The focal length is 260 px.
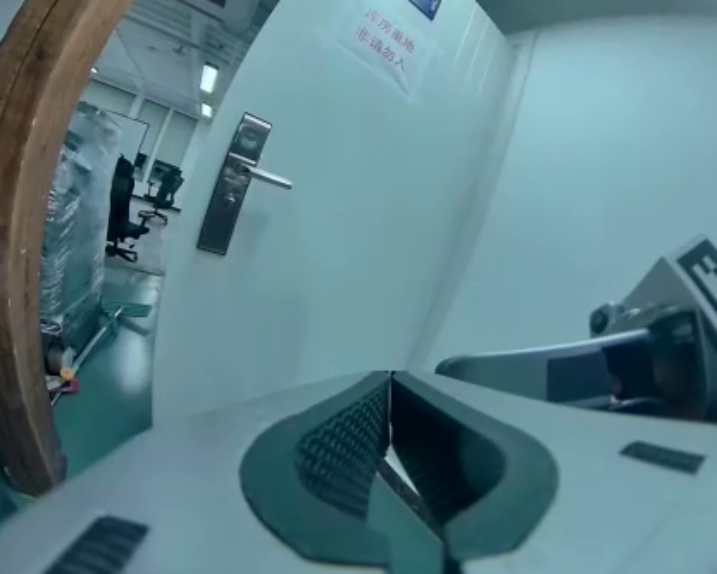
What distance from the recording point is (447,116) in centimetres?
72.9

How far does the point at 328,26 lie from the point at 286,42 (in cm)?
12.7

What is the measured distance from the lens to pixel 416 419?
9.3cm

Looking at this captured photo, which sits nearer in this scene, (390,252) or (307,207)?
(307,207)

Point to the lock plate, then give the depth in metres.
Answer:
[230, 185], 0.550 metres

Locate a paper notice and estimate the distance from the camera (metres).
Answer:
(388,38), 0.545 metres

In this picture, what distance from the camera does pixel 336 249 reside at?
2.436 ft

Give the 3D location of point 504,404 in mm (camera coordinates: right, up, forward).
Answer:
(46, -40, 75)

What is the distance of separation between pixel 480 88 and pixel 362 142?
57.2 cm

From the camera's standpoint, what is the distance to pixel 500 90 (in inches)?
30.87

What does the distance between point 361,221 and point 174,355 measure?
643mm

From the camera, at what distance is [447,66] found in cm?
65.2

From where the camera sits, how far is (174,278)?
579 mm

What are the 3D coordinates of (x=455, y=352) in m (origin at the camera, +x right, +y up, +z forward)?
(0.357, -0.253, 0.934)

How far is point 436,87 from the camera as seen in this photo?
670 millimetres

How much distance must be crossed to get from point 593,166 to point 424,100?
599mm

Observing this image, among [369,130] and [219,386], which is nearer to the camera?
[369,130]

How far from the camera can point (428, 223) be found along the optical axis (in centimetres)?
85.7

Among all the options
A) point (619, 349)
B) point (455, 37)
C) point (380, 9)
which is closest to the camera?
point (619, 349)
